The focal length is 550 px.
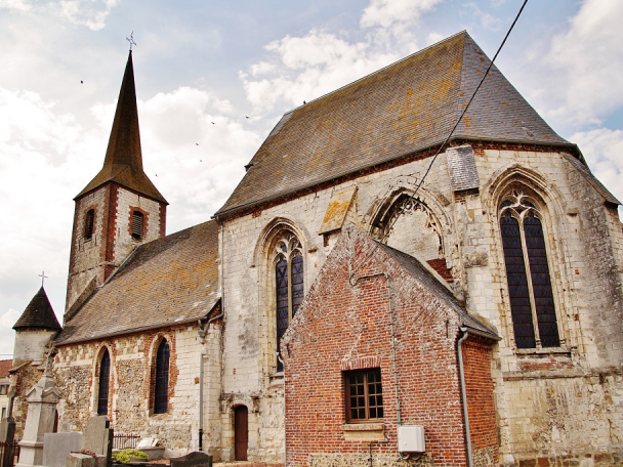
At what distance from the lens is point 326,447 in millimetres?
10919

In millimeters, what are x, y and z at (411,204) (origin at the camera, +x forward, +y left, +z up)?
(15070, -2749, 805)

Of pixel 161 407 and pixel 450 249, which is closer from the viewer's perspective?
pixel 450 249

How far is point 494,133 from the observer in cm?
1451

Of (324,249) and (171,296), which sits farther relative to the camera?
(171,296)

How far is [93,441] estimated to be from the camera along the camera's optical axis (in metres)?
12.5

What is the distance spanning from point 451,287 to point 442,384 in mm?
3935

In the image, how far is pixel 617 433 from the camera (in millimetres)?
11979

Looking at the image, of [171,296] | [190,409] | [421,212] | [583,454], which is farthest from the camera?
[171,296]

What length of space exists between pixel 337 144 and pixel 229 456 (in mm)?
10460

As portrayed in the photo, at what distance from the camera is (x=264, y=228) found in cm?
1812

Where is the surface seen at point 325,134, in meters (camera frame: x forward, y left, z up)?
(19.56, -0.49, 3.52)

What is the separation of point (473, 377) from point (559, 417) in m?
3.23

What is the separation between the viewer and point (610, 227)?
13.2 m

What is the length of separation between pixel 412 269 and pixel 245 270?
7.75 metres

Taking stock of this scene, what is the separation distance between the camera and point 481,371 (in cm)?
1106

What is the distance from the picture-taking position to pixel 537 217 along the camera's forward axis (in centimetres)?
1436

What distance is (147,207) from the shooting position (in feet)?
100.0

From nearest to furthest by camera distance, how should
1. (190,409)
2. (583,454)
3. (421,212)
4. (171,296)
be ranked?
1. (583,454)
2. (421,212)
3. (190,409)
4. (171,296)

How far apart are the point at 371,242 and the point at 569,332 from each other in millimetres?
5571

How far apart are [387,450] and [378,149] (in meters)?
9.08

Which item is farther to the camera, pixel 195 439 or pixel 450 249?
pixel 195 439

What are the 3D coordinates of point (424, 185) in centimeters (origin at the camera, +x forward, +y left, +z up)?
(1465, -303, 128)
